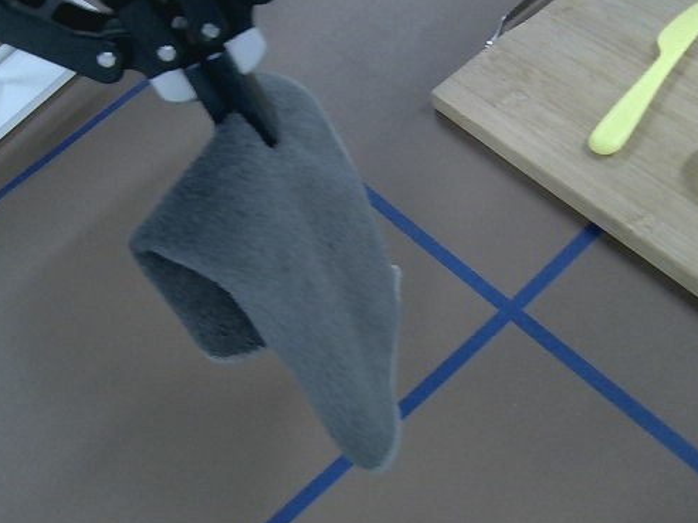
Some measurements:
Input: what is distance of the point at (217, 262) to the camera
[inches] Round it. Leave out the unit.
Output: 9
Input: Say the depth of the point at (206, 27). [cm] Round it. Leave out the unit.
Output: 22
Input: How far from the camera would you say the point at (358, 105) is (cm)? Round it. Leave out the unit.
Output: 54
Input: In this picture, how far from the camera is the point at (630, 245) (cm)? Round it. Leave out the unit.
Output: 42
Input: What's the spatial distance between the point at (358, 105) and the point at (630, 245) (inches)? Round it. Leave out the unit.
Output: 9
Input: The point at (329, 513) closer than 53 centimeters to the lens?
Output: Yep
